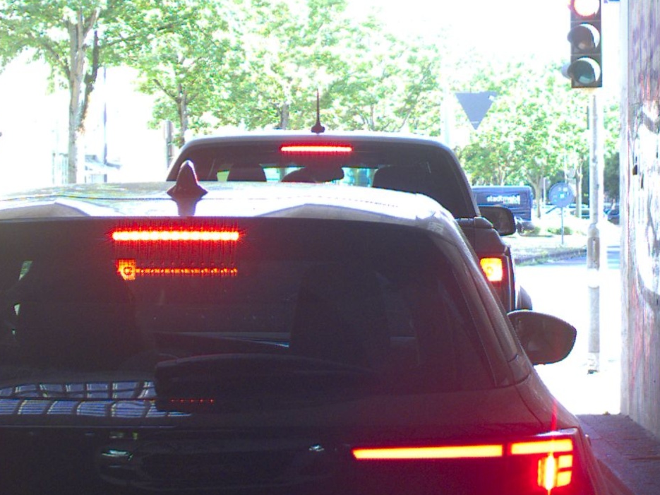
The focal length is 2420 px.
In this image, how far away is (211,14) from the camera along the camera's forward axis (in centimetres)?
6027

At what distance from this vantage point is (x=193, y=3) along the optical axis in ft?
199

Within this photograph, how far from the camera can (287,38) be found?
65.4m

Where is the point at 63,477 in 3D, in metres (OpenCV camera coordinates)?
(-0.48, 0.41, 4.36)

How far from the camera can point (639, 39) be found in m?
15.7

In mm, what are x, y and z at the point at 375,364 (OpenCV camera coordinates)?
(87, 219, 4542)

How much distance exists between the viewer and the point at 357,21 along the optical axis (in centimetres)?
7805

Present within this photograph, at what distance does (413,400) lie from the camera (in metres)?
4.53

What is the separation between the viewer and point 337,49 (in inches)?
3015

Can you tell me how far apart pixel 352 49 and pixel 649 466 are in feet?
217

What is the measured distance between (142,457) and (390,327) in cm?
63

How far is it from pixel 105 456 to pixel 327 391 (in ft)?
1.36

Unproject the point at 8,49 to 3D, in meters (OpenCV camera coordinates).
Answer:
(-8.06, -4.95, 61.00)

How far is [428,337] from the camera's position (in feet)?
15.4

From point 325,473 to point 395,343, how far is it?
37 cm

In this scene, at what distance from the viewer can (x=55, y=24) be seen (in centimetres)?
5396

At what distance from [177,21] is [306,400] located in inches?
2213

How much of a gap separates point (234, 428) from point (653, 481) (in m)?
8.17
